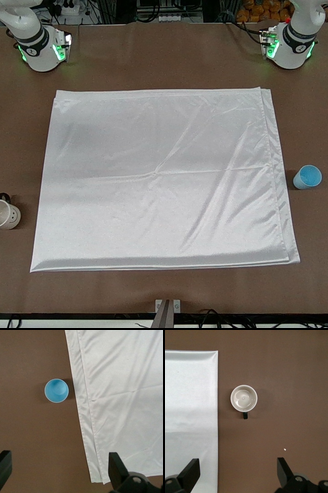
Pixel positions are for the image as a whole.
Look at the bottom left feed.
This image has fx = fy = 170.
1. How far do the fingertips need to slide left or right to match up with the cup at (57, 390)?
Best guess: 3.8 cm left.
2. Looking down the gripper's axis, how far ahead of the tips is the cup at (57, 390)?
Roughly 42.8 cm ahead of the tips.
